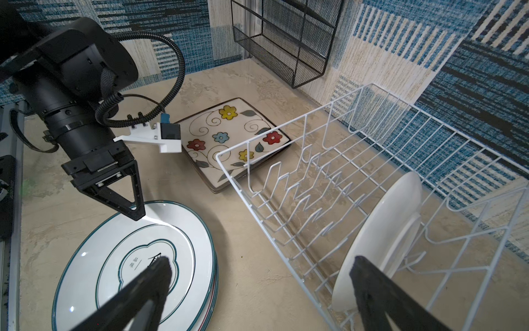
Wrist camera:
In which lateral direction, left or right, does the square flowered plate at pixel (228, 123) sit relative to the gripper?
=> Left
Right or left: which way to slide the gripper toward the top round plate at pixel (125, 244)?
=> Left
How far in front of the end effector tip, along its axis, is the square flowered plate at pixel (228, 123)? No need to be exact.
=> 408 millimetres
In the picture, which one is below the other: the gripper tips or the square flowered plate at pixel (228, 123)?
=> The gripper tips
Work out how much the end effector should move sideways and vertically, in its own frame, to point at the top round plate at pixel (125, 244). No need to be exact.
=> Left 222 millimetres, down 155 millimetres
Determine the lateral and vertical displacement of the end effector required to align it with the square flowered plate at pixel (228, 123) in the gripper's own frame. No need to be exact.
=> Left 88 millimetres, down 39 millimetres
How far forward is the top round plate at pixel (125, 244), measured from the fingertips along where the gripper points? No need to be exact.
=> 151 millimetres
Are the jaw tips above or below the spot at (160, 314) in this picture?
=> Above
